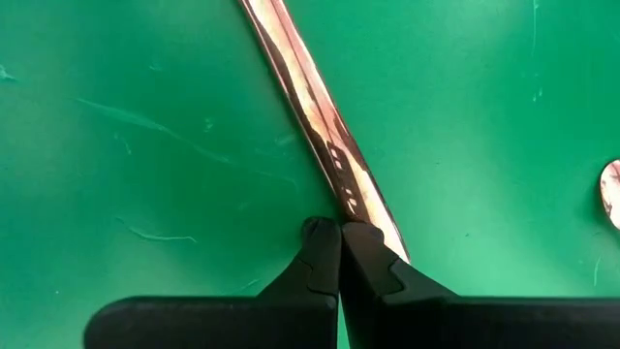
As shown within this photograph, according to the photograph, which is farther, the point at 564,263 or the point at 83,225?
the point at 564,263

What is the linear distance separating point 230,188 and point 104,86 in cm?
4.3

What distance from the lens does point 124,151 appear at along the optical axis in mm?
87

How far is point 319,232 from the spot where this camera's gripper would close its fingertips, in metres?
0.022

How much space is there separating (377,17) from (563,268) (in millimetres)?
148

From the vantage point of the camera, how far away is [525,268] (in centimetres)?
14.2

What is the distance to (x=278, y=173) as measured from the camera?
0.323ft

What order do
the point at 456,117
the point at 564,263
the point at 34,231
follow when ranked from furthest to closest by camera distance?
the point at 564,263 > the point at 456,117 > the point at 34,231

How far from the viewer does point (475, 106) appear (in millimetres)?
113

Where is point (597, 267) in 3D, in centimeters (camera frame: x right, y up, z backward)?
(14.6, -4.6, -15.9)

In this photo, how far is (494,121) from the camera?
11.7 centimetres

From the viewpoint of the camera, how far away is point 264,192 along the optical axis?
9.9cm

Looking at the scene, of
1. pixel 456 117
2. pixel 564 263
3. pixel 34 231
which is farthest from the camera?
pixel 564 263

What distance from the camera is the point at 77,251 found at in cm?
8.8

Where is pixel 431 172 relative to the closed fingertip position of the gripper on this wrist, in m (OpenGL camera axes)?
(0.033, 0.021, -0.003)

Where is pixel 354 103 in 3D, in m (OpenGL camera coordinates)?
(0.013, 0.023, -0.098)

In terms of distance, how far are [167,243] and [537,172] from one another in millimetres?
145

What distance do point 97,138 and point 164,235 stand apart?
0.108ft

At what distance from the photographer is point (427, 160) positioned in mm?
111

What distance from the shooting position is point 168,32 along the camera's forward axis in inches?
3.31

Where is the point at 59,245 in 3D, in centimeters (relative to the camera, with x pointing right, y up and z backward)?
(-7.1, -1.9, -8.7)

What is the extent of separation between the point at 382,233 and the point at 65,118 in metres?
0.092

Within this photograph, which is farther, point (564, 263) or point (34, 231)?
point (564, 263)

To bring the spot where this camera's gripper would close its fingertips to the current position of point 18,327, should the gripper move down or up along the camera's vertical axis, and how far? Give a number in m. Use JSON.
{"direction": "down", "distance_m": 0.023}

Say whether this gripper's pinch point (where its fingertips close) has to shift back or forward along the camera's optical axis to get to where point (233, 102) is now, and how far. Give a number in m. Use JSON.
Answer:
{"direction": "back", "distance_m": 0.020}

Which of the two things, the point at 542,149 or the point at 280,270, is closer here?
the point at 280,270
